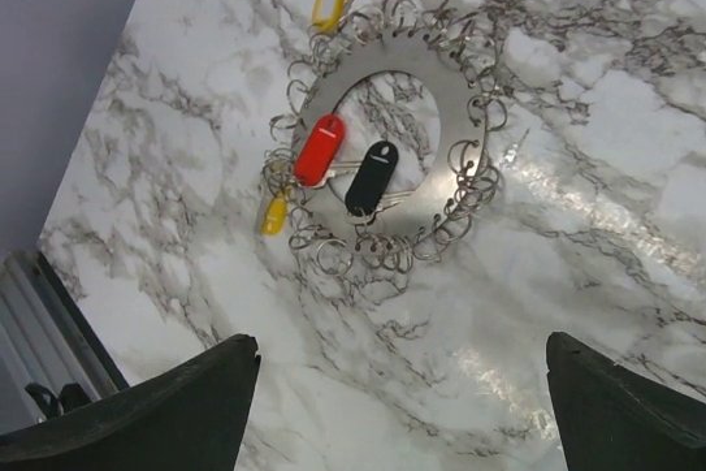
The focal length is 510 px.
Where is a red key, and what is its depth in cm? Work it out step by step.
Pixel: (321, 145)
Opposite edges: (301, 184), (337, 116)
Span in pixels = √((337 − 301)² + (184 − 116)²) = 77 px
Real span ≈ 4.9 cm
Depth = focal length × real span ÷ span in pixels = 510 × 4.9 ÷ 77 = 32.5 cm
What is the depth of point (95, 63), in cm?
48.9
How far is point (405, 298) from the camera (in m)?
0.30
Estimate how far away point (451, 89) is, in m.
0.29
